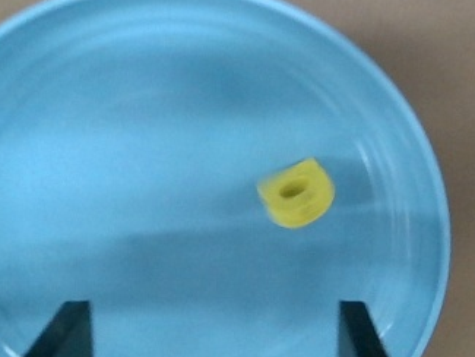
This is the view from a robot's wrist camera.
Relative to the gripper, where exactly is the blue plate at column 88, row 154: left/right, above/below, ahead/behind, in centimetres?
left: 5.0 cm, up: 4.2 cm, forward: 5.1 cm
